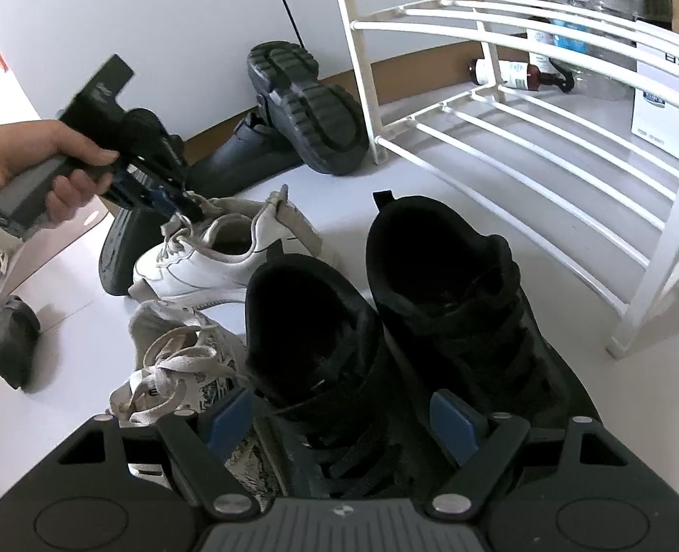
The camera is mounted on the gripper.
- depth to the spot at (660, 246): 0.172 meters.
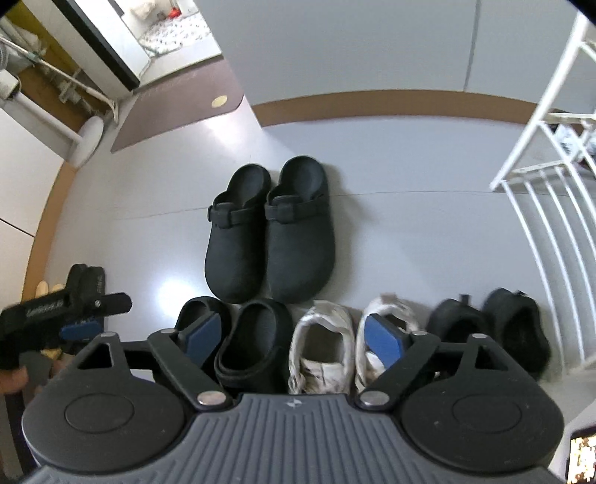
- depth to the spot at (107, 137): 0.895 meters.
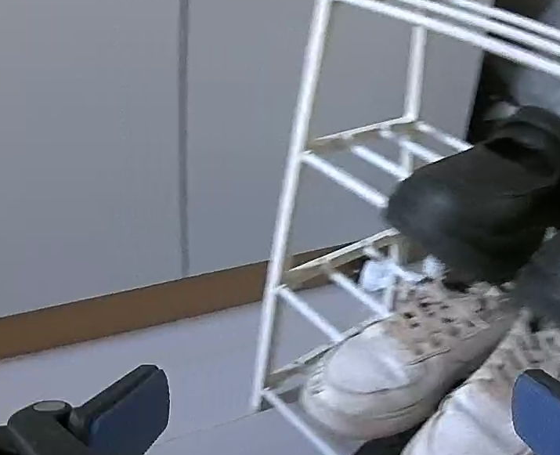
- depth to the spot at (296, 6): 0.691 meters.
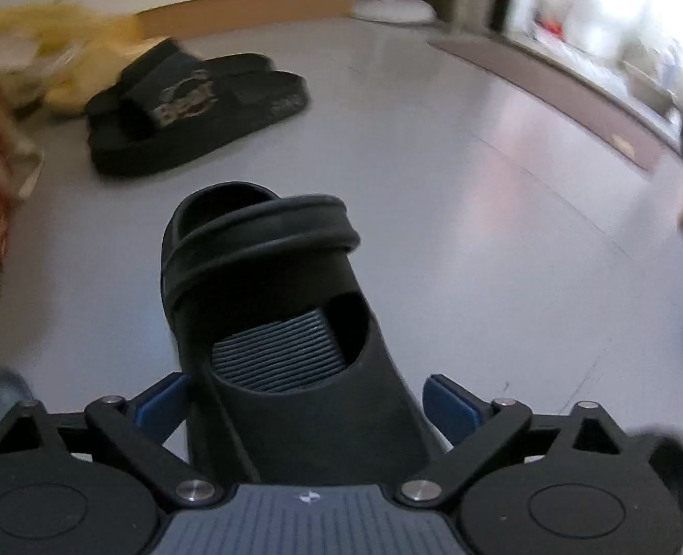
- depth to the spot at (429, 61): 0.660 meters.
